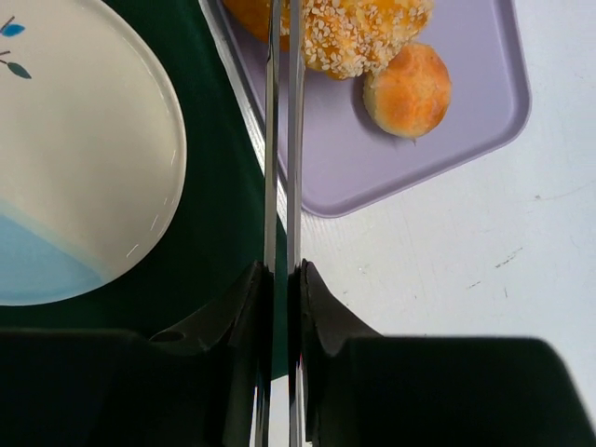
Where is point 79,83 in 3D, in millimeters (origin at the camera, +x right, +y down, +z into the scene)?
(-139, -93, 230)

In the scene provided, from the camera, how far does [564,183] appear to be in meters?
0.344

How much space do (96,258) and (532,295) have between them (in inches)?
15.49

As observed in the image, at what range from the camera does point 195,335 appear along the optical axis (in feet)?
0.244

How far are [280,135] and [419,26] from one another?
11.5 centimetres

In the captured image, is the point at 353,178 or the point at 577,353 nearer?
the point at 353,178

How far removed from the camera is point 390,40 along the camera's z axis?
0.660 ft

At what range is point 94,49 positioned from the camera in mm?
227

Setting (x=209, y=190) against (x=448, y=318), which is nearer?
(x=209, y=190)

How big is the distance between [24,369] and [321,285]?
0.289 feet

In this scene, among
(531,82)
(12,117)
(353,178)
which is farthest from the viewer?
(531,82)

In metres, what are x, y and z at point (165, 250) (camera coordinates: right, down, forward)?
(-0.096, 0.016, 0.264)

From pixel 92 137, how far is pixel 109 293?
0.360 ft

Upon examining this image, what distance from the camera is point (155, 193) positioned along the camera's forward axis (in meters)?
0.250

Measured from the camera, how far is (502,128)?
315 millimetres

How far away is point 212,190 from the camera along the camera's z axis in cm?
26.1

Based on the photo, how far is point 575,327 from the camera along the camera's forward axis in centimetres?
38.4
